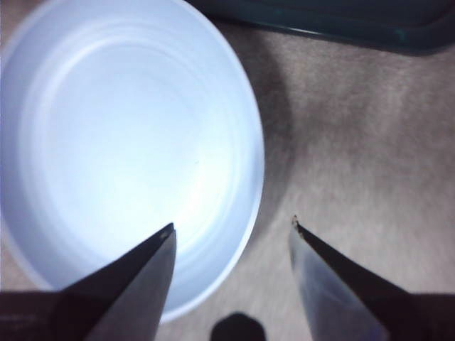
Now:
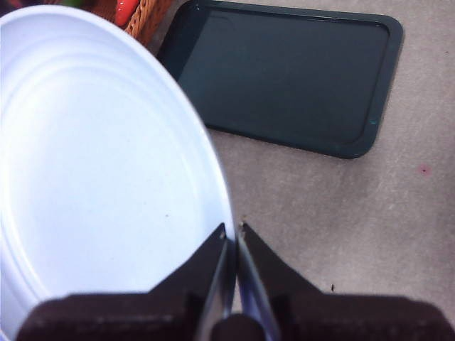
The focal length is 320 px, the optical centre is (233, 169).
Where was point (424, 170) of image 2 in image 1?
out of view
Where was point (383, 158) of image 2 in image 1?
out of view
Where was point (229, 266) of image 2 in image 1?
on the gripper
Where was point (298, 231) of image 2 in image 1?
[319, 198]
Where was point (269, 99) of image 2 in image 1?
out of view
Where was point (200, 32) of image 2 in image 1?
out of view
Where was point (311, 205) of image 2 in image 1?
[343, 153]
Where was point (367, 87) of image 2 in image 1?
out of view
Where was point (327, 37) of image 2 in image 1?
out of view
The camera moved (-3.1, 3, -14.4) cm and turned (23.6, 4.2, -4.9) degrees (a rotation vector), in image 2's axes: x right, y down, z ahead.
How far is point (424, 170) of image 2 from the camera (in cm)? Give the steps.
Same point in image 1: out of view, so can't triangulate
Depth ≈ 28.9 cm
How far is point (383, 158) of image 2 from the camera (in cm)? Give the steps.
Same point in image 1: out of view, so can't triangulate
Depth ≈ 30.1 cm
